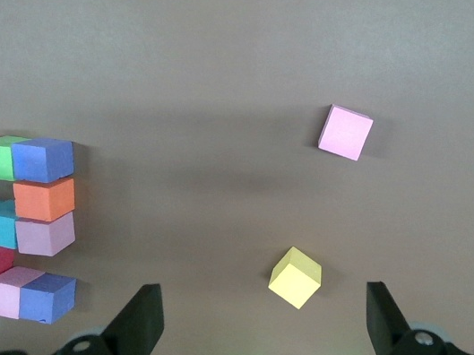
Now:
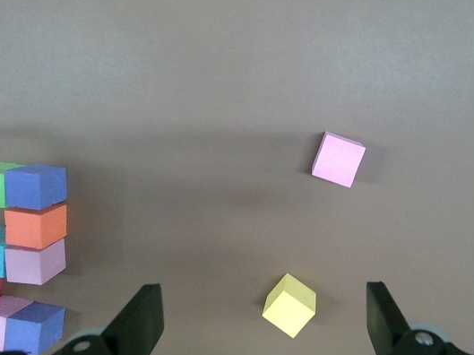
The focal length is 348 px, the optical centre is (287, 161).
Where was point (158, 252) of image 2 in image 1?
[165, 225]
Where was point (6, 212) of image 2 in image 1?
[15, 185]
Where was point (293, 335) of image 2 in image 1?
[298, 307]
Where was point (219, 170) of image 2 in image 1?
[224, 144]
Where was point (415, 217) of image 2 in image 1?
[422, 191]
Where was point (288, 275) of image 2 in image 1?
[293, 248]
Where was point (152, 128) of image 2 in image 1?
[157, 101]
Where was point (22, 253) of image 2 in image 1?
[32, 225]
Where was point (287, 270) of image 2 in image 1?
[293, 243]
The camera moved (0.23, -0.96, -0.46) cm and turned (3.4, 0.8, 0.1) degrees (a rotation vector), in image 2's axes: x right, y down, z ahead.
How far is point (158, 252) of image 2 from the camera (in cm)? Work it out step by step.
In image 1: (165, 225)
Lens distortion: small
Without the rotation = (165, 225) rotated by (-3.4, -0.8, -0.1) degrees = (158, 247)
Shift in y = 247 - 252 = -5 px, too small to triangulate
Depth ~ 61.2 cm
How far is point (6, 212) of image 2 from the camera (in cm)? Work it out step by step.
In image 1: (15, 185)
Lens distortion: small
Without the rotation = (15, 185) rotated by (-3.4, -0.8, -0.1) degrees = (5, 207)
Shift in y = 207 - 212 = -5 px, too small to triangulate
Depth ~ 55.5 cm
